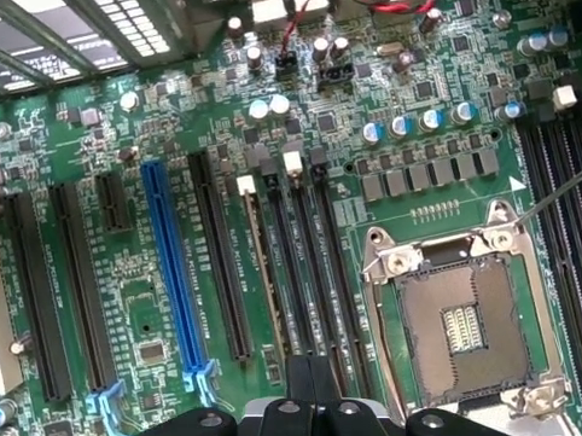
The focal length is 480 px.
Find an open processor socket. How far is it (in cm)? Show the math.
Pixel: (463, 320)
Edge pixels: (380, 350), (548, 314)
Size in pixels = √((548 - 380)² + (350 - 314)²) = 172 px
True size ≈ 7.6 cm
Distance = focal length × true size / size in pixels = 480 × 7.6 / 172 = 21.2 cm
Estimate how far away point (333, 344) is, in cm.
20.6
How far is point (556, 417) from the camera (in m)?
0.199
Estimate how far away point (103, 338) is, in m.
0.207
